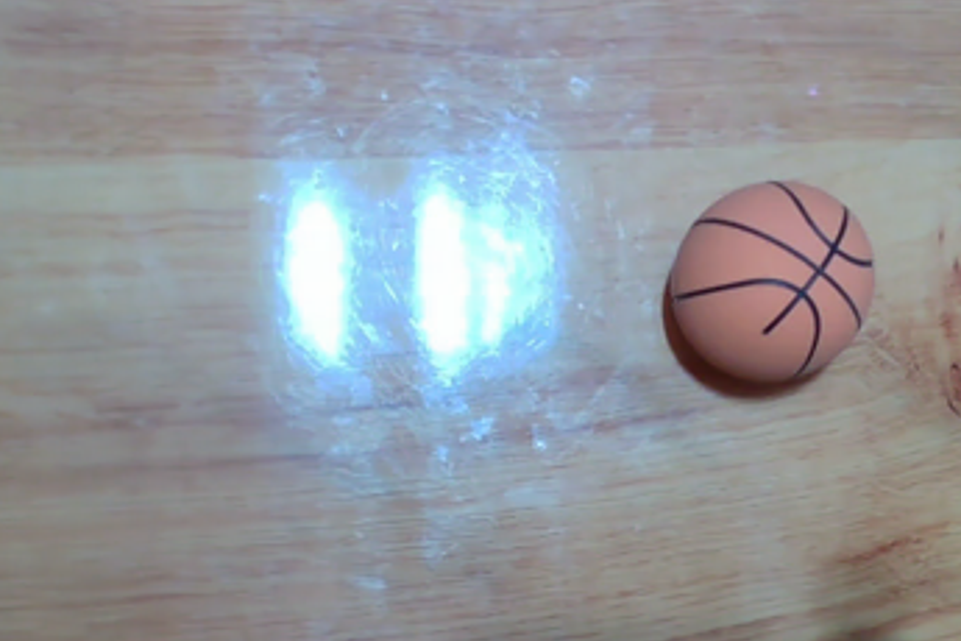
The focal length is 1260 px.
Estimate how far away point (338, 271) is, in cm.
42.4
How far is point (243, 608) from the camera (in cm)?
42.8
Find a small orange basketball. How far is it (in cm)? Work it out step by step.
Pixel: (775, 280)
Edges: (672, 281), (873, 281)
Apparent span = 873 - 672 = 201 px
True span: about 5.8 cm
Distance from the camera = focal length * true span / apparent span = 1260 * 5.8 / 201 = 36.4 cm
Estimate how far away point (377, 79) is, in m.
0.42
